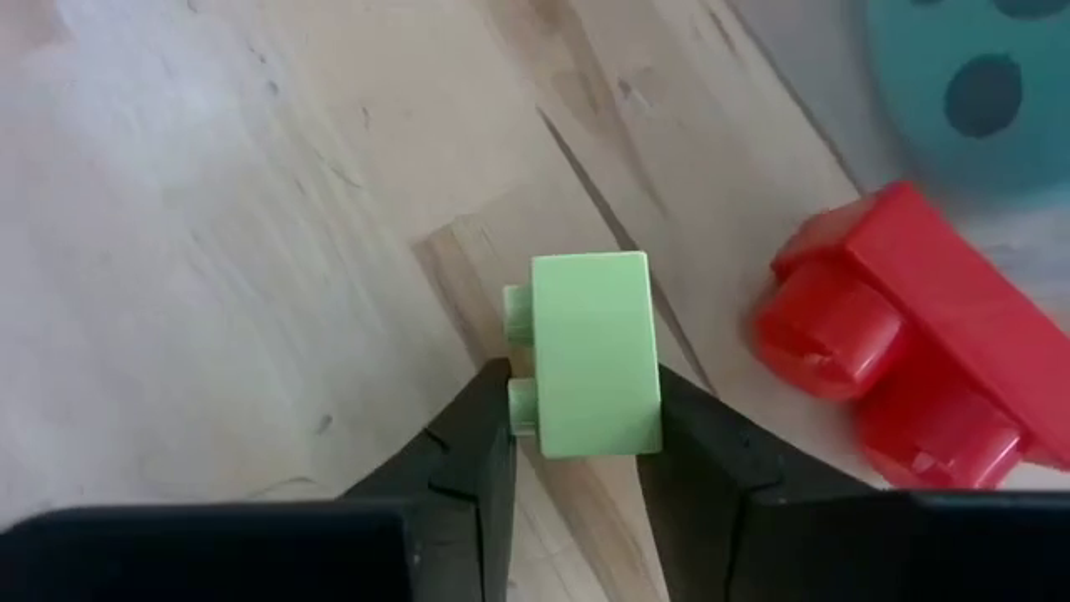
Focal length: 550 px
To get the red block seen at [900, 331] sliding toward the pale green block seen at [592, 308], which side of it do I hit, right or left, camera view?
right
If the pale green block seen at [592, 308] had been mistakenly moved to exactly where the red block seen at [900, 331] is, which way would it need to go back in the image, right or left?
left
